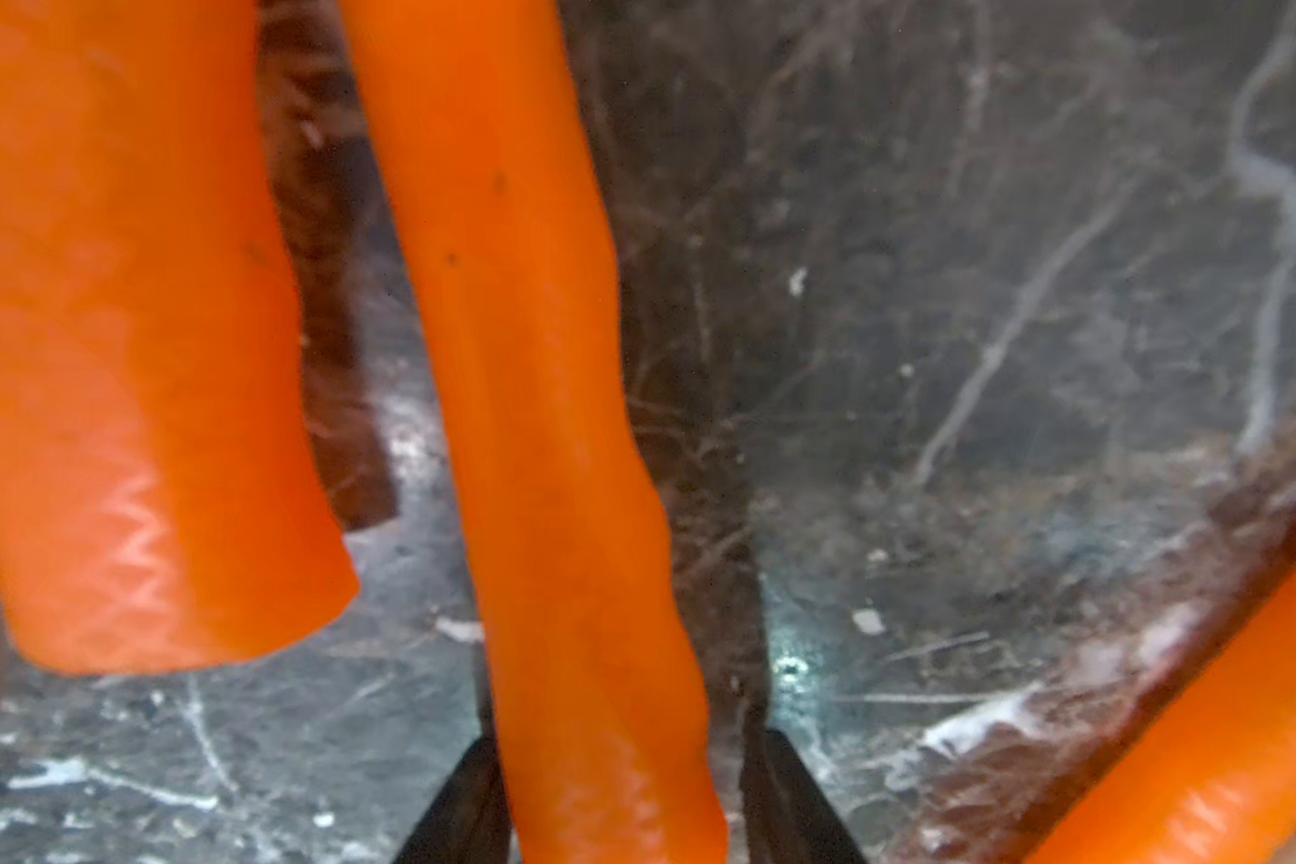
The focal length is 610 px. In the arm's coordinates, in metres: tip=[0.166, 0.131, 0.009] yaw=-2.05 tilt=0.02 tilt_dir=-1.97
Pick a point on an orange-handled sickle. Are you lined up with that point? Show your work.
Orange-handled sickle: pixel (1259, 759)
Where the gripper would land: (633, 766)
Gap right in the image ~ 0.081 m
Gap up in the image ~ 0.015 m
Image right, in the arm's axes = (cos(yaw), sin(yaw)) = (cos(-2.05), sin(-2.05)) = (-0.461, -0.887)
Image up, in the arm's axes = (-sin(yaw), cos(yaw)) = (0.887, -0.461)
Move = gap right * image right + gap up * image up = 0.081 * (-0.461, -0.887) + 0.015 * (0.887, -0.461) = (-0.024, -0.079) m
Target = tip + move = (0.166, 0.131) + (-0.024, -0.079) = (0.142, 0.052) m
Length of the move = sqrt((-0.024)**2 + (-0.079)**2) = 0.083 m
Lined up (within 0.02 m)? 0.083 >= 0.02, so no
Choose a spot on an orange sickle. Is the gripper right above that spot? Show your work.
Orange sickle: pixel (27, 17)
Where the gripper would land: (633, 766)
Gap right in the image ~ -0.042 m
Gap up in the image ~ 0.091 m
Image right, in the arm's axes = (cos(yaw), sin(yaw)) = (cos(-2.05), sin(-2.05)) = (-0.461, -0.887)
Image up, in the arm's axes = (-sin(yaw), cos(yaw)) = (0.887, -0.461)
Move = gap right * image right + gap up * image up = -0.042 * (-0.461, -0.887) + 0.091 * (0.887, -0.461) = (0.100, -0.005) m
Target = tip + move = (0.166, 0.131) + (0.100, -0.005) = (0.266, 0.126) m
Length of the move = sqrt(0.100**2 + (-0.005)**2) = 0.100 m
Lined up (within 0.02 m)? 0.100 >= 0.02, so no
